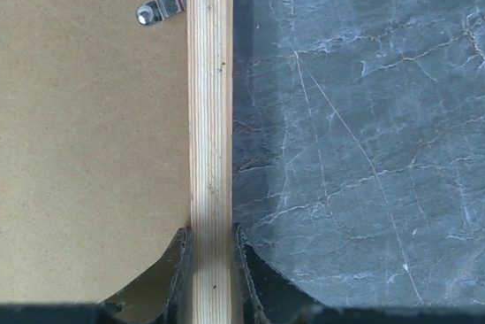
Input: Check whether the small metal clip lies right of the TCP.
1: Yes
2: No
Output: 2
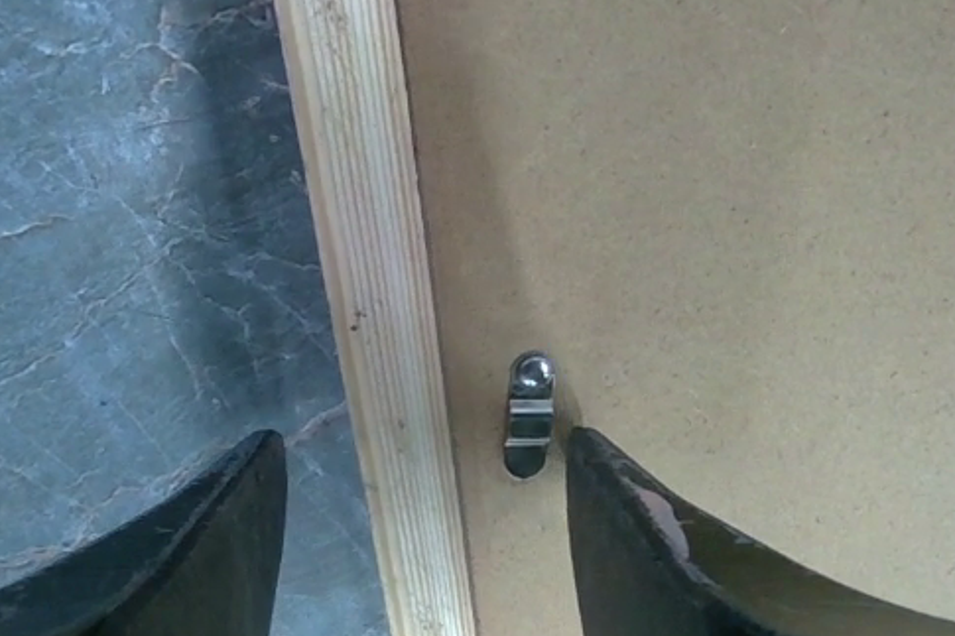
Input: Check whether the small metal clip lies right of the TCP.
1: Yes
2: No
Output: 1
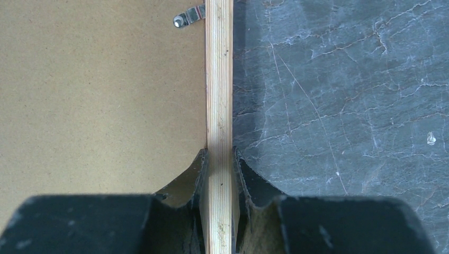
Input: Check whether the small metal clip lies right of the TCP.
1: Yes
2: No
Output: 2
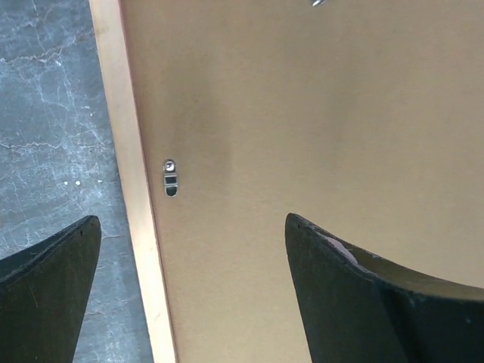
Input: Check whether the small metal clip at [169, 164] lies right of the TCP.
1: Yes
2: No
Output: 2
